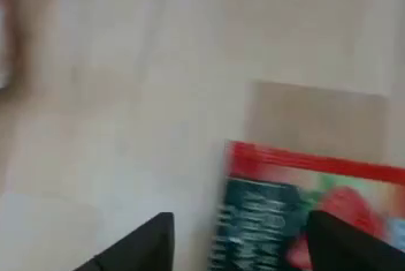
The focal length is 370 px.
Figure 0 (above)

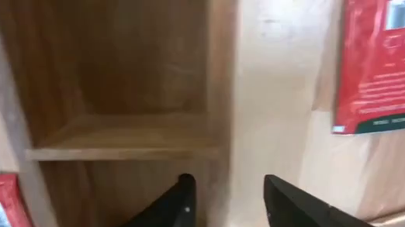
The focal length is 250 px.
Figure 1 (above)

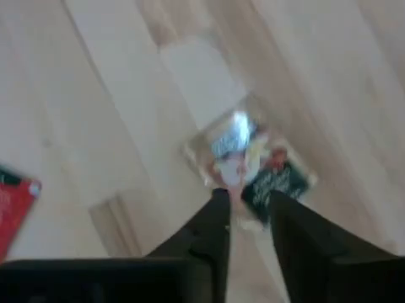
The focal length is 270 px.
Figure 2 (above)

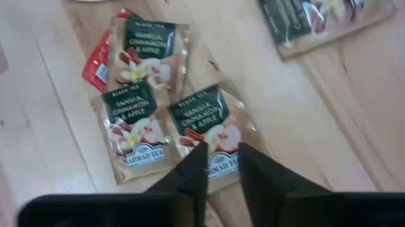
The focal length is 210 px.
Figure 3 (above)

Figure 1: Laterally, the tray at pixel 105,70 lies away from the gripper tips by 60 mm to the left.
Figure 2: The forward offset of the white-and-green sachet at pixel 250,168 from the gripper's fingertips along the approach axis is 70 mm.
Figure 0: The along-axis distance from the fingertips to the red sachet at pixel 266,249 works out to 8 mm.
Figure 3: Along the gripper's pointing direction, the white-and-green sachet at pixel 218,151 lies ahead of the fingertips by 43 mm.
